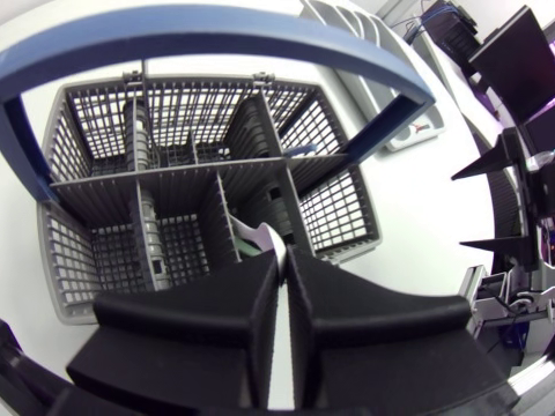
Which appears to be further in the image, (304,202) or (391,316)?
(304,202)

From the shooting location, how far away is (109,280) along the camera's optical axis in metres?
0.198

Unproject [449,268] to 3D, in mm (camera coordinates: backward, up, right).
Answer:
(-405, -120, 318)

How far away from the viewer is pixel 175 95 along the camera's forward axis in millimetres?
171

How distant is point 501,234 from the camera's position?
1731 millimetres

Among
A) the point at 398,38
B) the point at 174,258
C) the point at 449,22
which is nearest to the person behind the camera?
the point at 174,258

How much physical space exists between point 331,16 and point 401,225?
0.449 m

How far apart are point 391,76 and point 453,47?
1.374 metres

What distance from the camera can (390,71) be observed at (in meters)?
0.089

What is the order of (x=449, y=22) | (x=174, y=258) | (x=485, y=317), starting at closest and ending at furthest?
(x=174, y=258) → (x=485, y=317) → (x=449, y=22)

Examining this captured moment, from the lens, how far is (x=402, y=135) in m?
0.426

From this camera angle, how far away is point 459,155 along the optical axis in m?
0.569

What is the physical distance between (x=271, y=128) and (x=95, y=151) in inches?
6.63

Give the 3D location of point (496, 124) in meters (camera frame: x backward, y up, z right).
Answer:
(-1.001, 0.430, 1.196)

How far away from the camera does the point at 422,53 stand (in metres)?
1.005

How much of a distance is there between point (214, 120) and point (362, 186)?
142 mm

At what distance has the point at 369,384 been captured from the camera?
0.031 metres

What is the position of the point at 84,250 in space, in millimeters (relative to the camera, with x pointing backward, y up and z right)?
(-165, -36, -152)

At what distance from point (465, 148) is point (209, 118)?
2.393 ft

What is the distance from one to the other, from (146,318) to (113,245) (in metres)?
0.213

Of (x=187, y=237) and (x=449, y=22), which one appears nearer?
(x=187, y=237)

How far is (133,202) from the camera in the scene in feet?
0.470

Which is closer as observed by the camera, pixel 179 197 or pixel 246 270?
pixel 246 270
